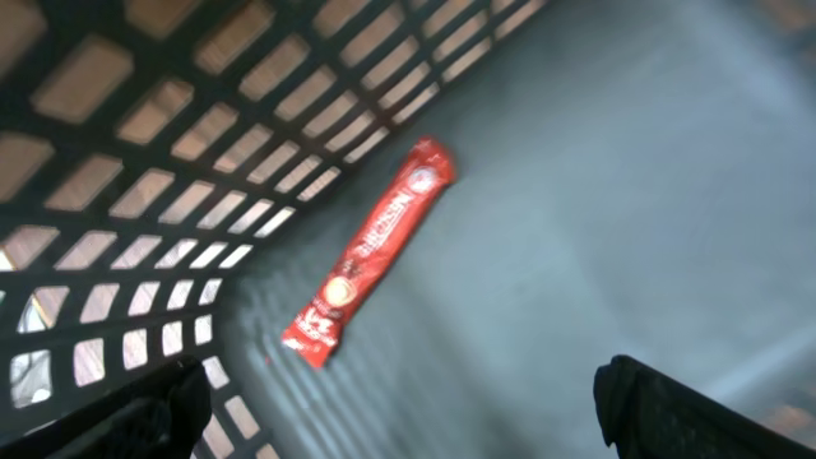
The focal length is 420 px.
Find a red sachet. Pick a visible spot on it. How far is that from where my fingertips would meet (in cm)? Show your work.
Where the fingertips would meet: at (405, 377), depth ≈ 9.5 cm
Red sachet: at (426, 174), depth ≈ 24.0 cm
Forward = object depth - fingertip depth = 24.0 - 9.5 = 14.5 cm
Right of the fingertips ≈ 1.1 cm
Down from the fingertips ≈ -6.6 cm
Straight-line distance = √(forward² + right² + down²) = √(14.5² + 1.1² + (-6.6)²) = 16.0 cm
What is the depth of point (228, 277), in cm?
27.1
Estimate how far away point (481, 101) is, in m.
0.25
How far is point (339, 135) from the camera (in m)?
0.21
